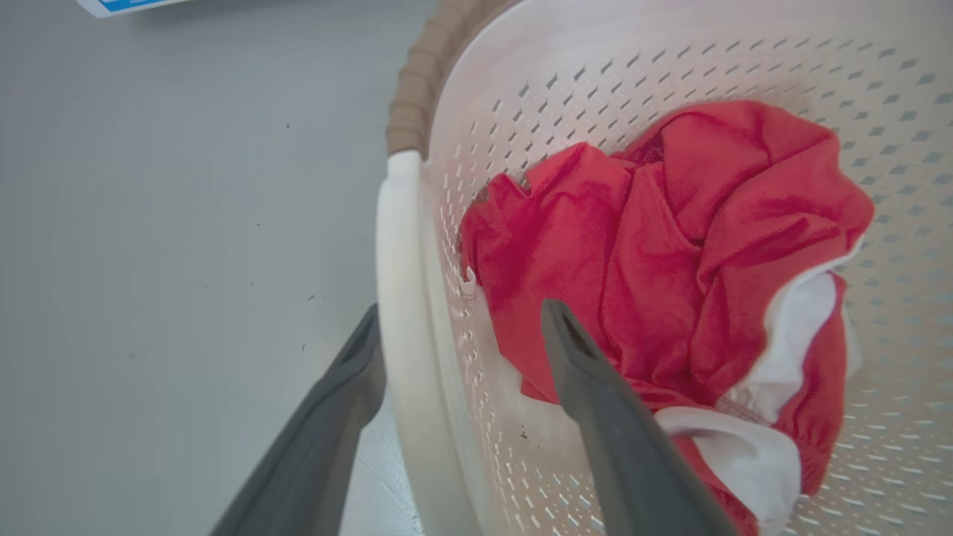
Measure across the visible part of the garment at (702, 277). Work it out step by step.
Physical size ≈ 15.9 cm
Edge pixels: (531, 169), (846, 369)
Apparent size = √((846 − 531)² + (369 − 169)²) = 373 px
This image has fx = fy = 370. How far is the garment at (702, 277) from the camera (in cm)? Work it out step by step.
Depth = focal length × physical size ÷ apparent size = 370 × 15.9 ÷ 373 = 15.8 cm
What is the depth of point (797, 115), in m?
0.182
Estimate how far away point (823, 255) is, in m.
0.141
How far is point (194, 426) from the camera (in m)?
0.209
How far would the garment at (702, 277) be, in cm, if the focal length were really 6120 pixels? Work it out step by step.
Depth = focal length × physical size ÷ apparent size = 6120 × 15.9 ÷ 373 = 260.9 cm
